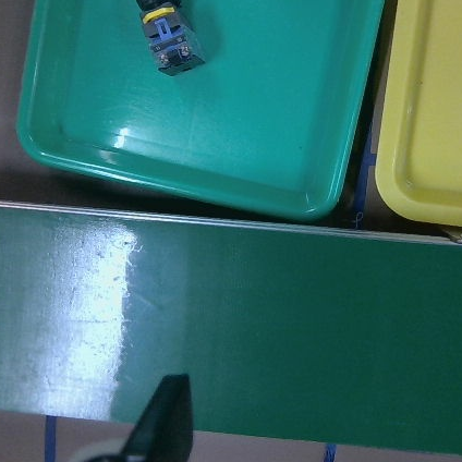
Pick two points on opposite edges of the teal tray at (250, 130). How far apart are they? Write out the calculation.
Physical size ≈ 25.1 cm
Opposite edges: (32, 26), (364, 82)
Size in the image = √((364 - 32)² + (82 - 26)²) = 337 px
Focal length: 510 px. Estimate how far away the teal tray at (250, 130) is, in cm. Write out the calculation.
Distance from the camera = focal length · physical size / size in the image = 510 · 25.1 / 337 = 38.0 cm
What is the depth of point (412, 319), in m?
0.34
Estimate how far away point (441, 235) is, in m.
0.37
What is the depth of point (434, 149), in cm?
39.6
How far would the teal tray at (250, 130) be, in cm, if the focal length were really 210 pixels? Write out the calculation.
Distance from the camera = focal length · physical size / size in the image = 210 · 25.1 / 337 = 15.6 cm
